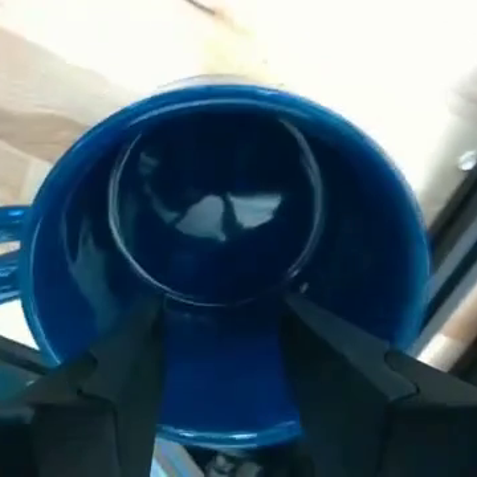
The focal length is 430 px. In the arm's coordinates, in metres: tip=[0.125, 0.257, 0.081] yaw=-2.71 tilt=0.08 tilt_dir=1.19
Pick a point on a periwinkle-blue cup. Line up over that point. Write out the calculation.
Periwinkle-blue cup: at (224, 200)
Where the gripper would land: (229, 227)
Offset right in the picture ≈ -0.002 m
Offset up in the picture ≈ 0.010 m
Picture right, in the arm's axes = (cos(yaw), sin(yaw)) = (cos(-2.71), sin(-2.71)) = (-0.908, -0.418)
Picture up, in the arm's axes = (-sin(yaw), cos(yaw)) = (0.418, -0.908)
Move = offset right × picture right + offset up × picture up = -0.002 × (-0.908, -0.418) + 0.010 × (0.418, -0.908) = (0.006, -0.008) m
New position = tip + move = (0.125, 0.257) + (0.006, -0.008) = (0.131, 0.249) m
Distance to move = √(0.006² + (-0.008)²) = 0.010 m
Lined up before moving (within 0.02 m)? 0.010 < 0.02, so yes
